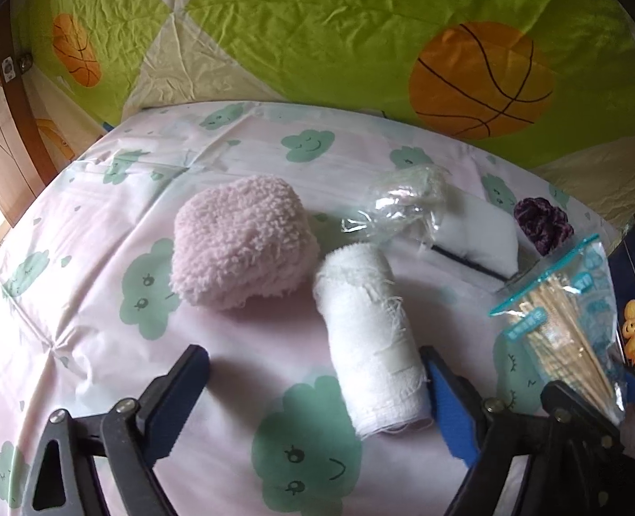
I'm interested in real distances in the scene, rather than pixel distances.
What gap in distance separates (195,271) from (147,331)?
0.047m

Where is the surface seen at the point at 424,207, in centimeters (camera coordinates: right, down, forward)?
(5.9, -2.8, 14.2)

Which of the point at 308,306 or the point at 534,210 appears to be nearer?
the point at 308,306

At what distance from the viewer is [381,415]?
0.272ft

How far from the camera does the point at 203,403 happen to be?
0.099 meters

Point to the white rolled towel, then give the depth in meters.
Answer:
[370,339], 0.098 meters

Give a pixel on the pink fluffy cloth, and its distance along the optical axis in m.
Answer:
(240, 247), 0.112 m

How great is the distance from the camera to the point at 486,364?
0.380ft

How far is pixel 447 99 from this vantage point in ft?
0.717

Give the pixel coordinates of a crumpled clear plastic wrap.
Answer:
(401, 205)

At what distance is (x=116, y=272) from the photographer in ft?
0.446

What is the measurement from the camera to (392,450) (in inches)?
3.63

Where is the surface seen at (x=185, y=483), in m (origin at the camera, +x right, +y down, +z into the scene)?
(-0.055, 0.093, 0.074)

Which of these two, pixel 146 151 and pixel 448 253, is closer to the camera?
pixel 448 253

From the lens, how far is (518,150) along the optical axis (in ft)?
0.787

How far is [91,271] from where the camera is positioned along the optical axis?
13.5cm

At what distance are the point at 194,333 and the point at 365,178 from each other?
164mm

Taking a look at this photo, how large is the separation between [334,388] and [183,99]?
38.3 cm

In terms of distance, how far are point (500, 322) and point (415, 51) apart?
23.0 cm

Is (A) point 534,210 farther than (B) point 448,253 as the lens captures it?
Yes
